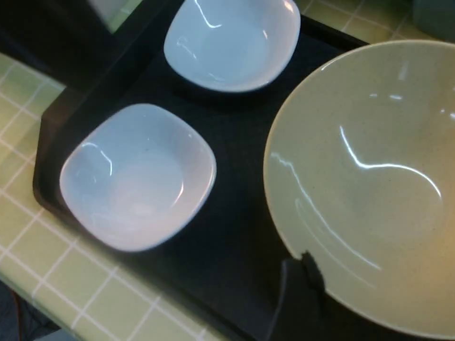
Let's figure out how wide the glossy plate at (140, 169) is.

Roughly 0.123 m.

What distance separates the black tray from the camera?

Roughly 0.353 m.

